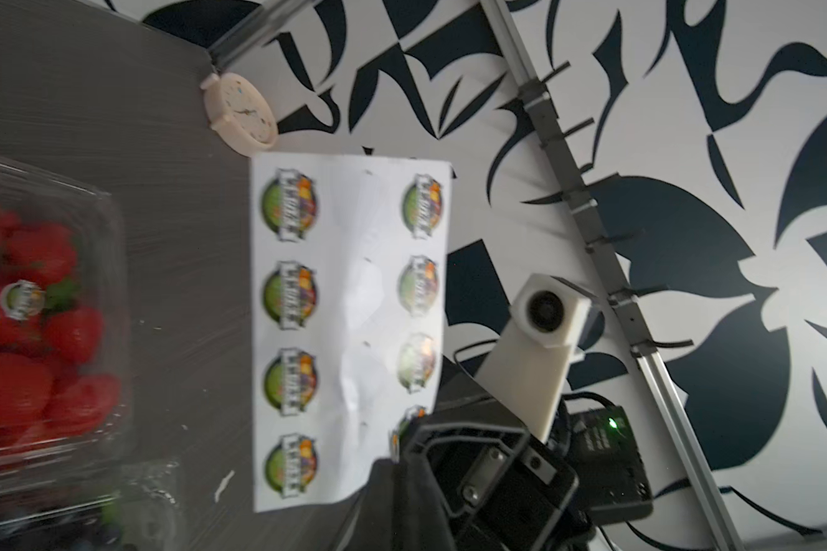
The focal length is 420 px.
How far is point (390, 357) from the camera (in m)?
0.159
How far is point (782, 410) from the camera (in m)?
0.559
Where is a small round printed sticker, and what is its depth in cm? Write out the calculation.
Pixel: (291, 464)
Edge pixels: (272, 450), (312, 479)
Apparent size = √((312 - 272)² + (479 - 450)²) = 49 px
True size ≈ 1.8 cm
Distance = focal length · true size / apparent size = 420 · 1.8 / 49 = 15.4 cm
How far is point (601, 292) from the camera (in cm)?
62.0
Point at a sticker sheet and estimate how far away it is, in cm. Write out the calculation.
Pixel: (349, 218)
Edge pixels: (346, 496), (351, 156)
Apparent size = √((351 - 346)² + (496 - 156)²) = 340 px
True size ≈ 11.7 cm
Distance = focal length · true size / apparent size = 420 · 11.7 / 340 = 14.5 cm
